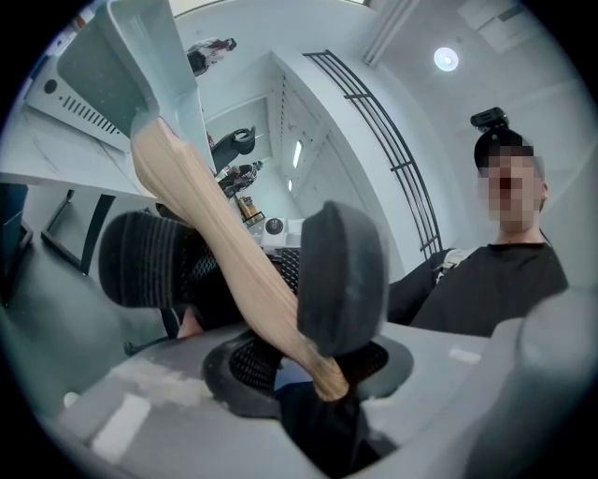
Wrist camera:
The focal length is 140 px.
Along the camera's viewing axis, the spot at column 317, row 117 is 2.04 meters out.
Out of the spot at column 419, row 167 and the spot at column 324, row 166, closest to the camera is the spot at column 419, row 167.
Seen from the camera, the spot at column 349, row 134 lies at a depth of 1.80 meters.
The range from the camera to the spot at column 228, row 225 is 0.07 meters.
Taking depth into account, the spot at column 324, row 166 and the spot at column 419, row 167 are 1.88 meters apart.
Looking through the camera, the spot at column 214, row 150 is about 0.60 meters away.
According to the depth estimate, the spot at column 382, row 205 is 1.95 meters from the camera.
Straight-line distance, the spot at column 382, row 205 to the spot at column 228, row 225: 2.34 meters.
